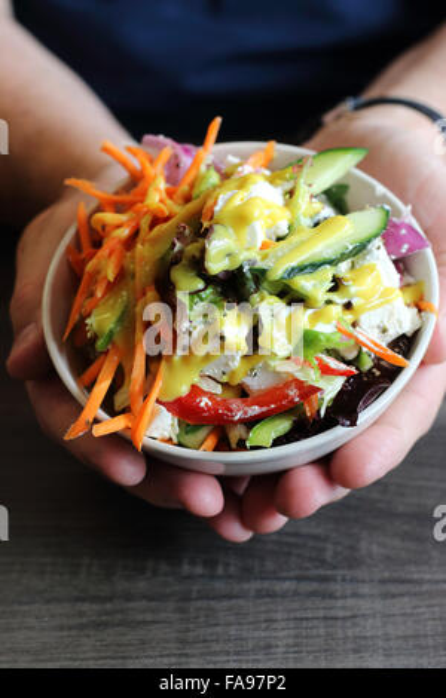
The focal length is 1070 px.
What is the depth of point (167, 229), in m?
0.418
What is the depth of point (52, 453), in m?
0.524
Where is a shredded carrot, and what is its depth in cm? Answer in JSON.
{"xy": [95, 395], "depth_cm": 41.0}
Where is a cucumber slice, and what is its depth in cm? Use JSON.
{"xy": [330, 242], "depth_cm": 40.1}
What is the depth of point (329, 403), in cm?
41.1
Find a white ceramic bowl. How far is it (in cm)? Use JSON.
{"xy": [272, 455], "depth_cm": 39.9}
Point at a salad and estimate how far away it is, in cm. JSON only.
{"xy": [237, 296], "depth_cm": 40.1}
